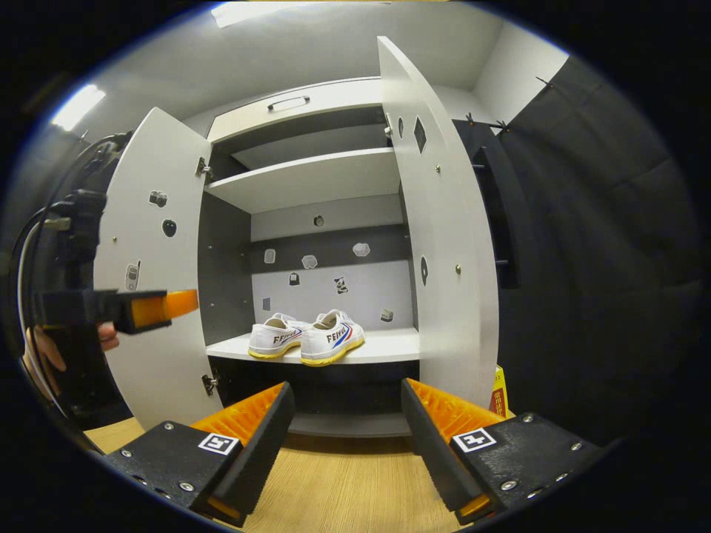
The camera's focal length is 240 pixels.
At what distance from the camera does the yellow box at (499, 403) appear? About 14.3 in
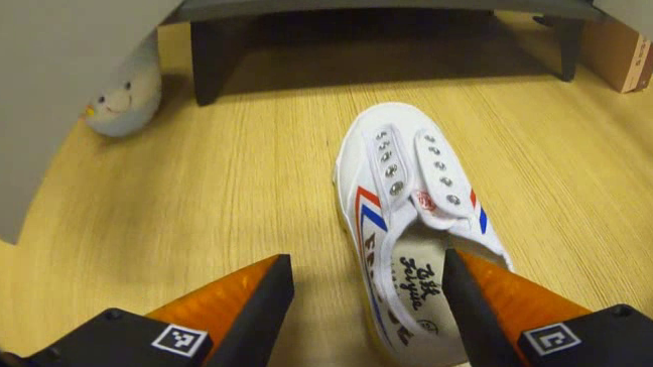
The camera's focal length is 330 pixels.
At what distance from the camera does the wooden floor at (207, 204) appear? About 10.1 in
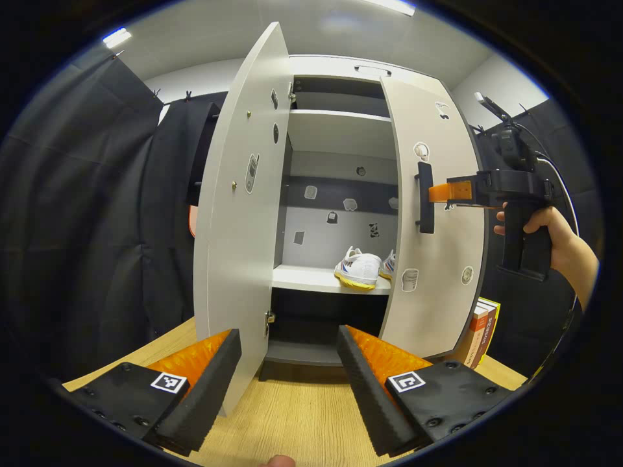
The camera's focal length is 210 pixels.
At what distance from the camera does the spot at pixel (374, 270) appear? About 14.7 in
